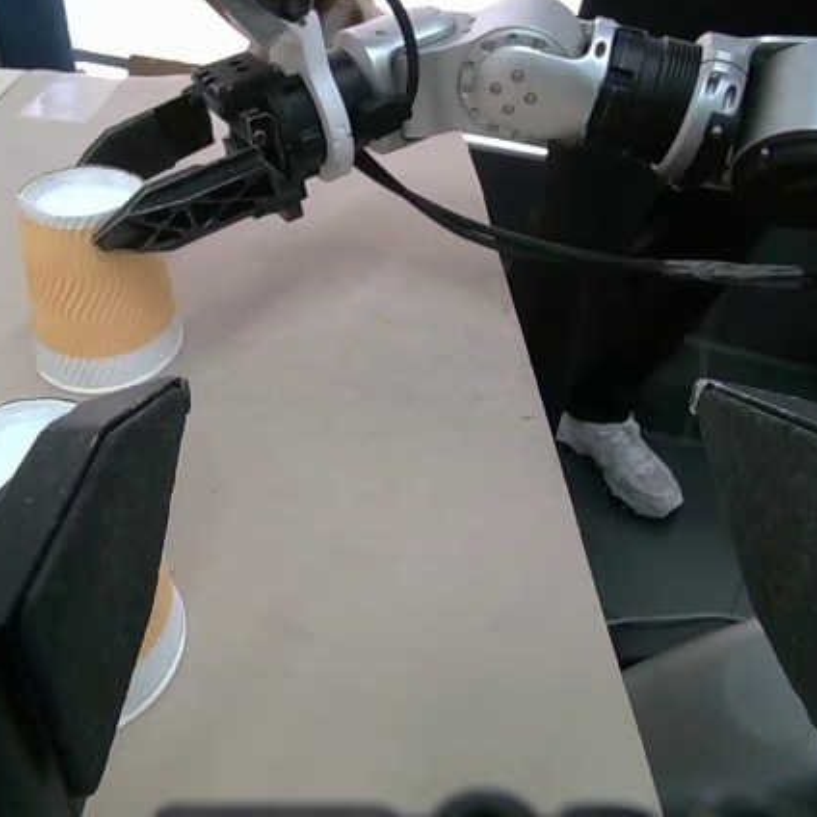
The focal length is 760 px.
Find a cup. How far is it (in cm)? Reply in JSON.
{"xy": [108, 330], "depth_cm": 33.5}
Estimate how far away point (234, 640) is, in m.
0.256
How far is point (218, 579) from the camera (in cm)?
27.4
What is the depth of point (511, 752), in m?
0.229
